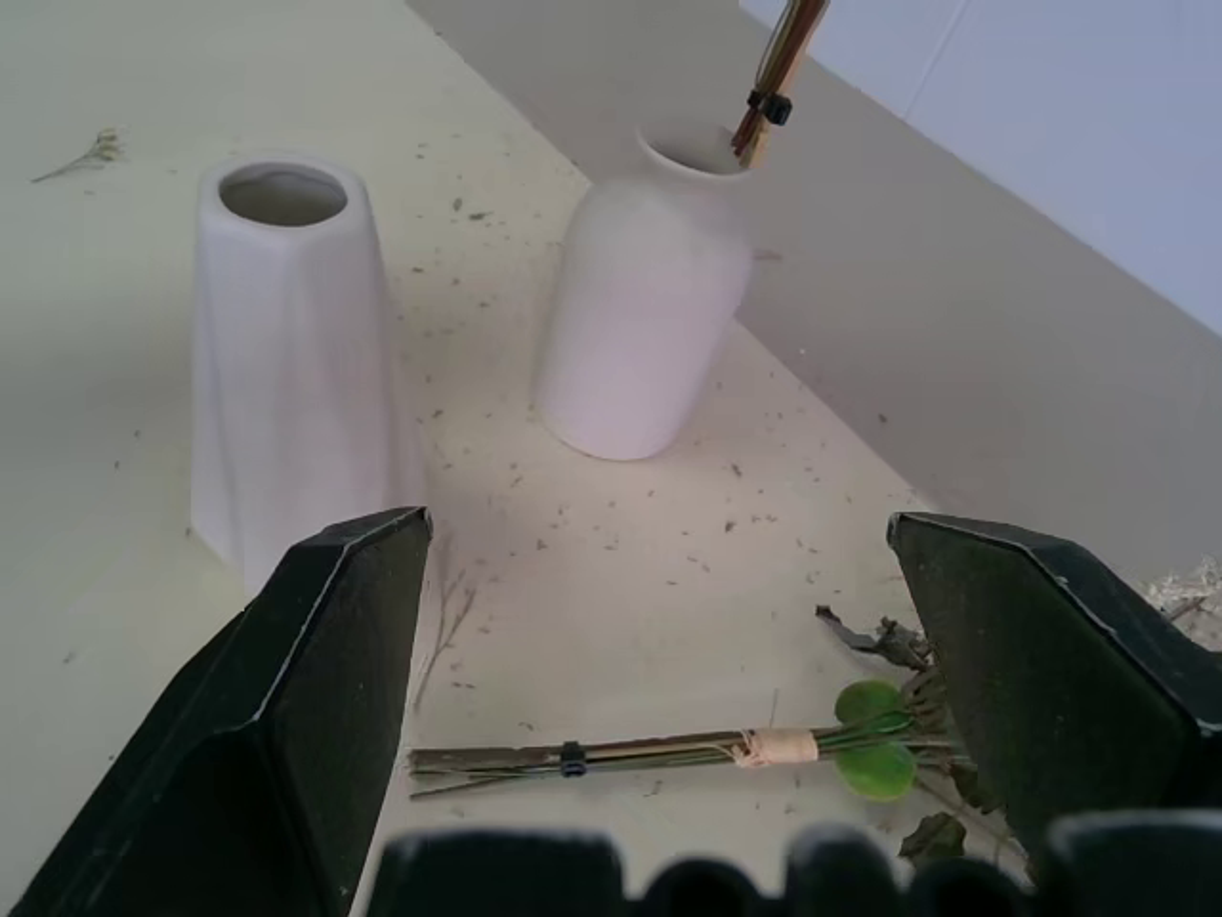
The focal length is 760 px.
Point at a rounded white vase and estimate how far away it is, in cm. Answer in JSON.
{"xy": [655, 268], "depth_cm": 27.5}
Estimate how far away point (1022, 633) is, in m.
0.076
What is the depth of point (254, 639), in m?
0.065
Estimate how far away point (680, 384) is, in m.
0.321
